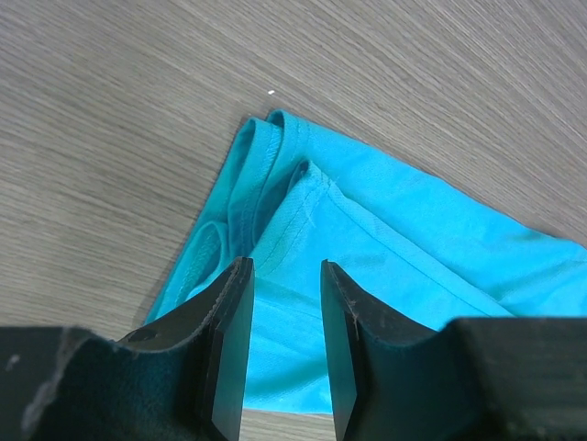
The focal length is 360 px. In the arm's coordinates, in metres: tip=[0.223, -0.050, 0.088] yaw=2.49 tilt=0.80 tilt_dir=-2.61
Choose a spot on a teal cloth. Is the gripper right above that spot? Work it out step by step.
Teal cloth: at (304, 195)
Going straight down, the gripper lands at: (248, 240)
Error right in the picture ~ 0.028 m
Error up in the picture ~ 0.025 m
Picture right, in the arm's axes = (cos(yaw), sin(yaw)) = (cos(2.49), sin(2.49)) = (-0.795, 0.606)
Picture up, in the arm's axes = (-sin(yaw), cos(yaw)) = (-0.606, -0.795)
Move = error right * picture right + error up * picture up = 0.028 * (-0.795, 0.606) + 0.025 * (-0.606, -0.795) = (-0.037, -0.003) m
New position = tip + move = (0.223, -0.050) + (-0.037, -0.003) = (0.186, -0.053) m
Length of the move = sqrt((-0.037)**2 + (-0.003)**2) = 0.037 m
Lined up (within 0.02 m)? 0.037 >= 0.02, so no
